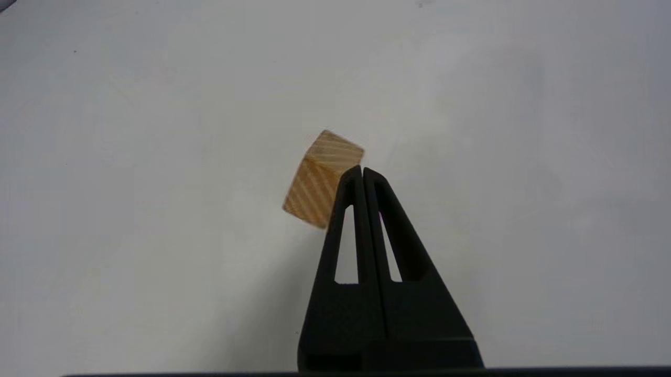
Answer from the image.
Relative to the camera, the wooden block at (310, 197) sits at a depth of 17.6 cm.
